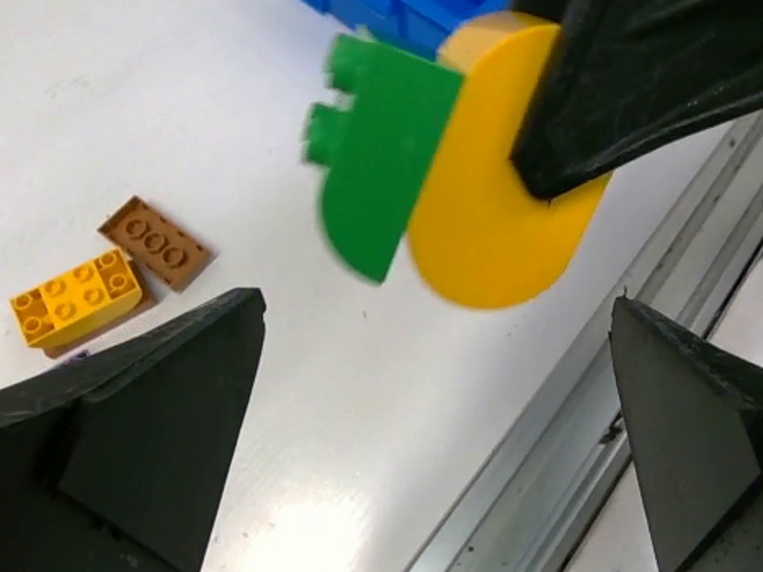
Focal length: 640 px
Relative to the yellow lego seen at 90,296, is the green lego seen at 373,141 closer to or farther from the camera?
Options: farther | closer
closer
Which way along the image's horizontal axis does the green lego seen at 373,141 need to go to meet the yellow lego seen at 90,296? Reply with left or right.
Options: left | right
left
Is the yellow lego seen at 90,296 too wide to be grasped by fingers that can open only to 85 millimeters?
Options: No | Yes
No
